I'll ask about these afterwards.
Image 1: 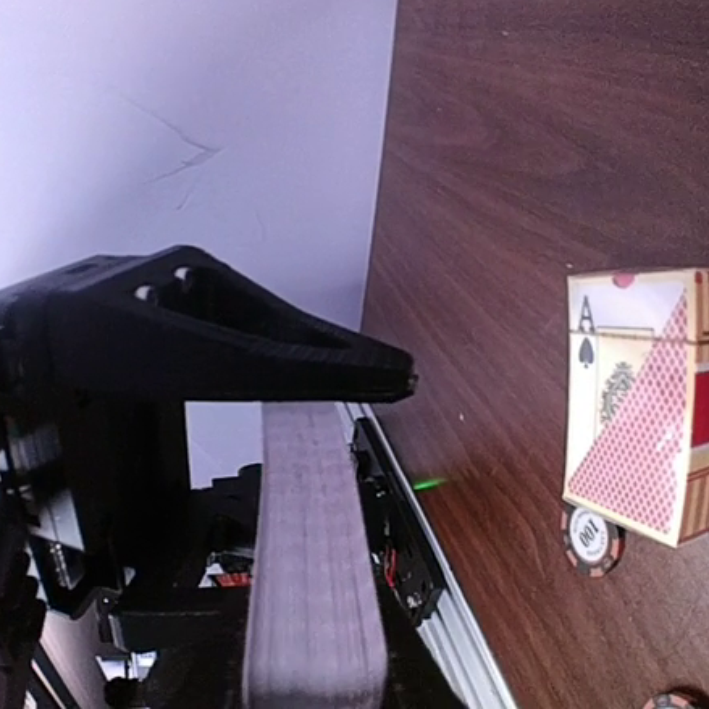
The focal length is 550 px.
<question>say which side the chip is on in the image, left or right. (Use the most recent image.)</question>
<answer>right</answer>
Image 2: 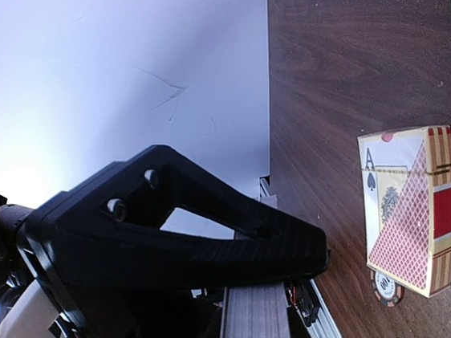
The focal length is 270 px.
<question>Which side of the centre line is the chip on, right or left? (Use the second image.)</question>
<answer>right</answer>
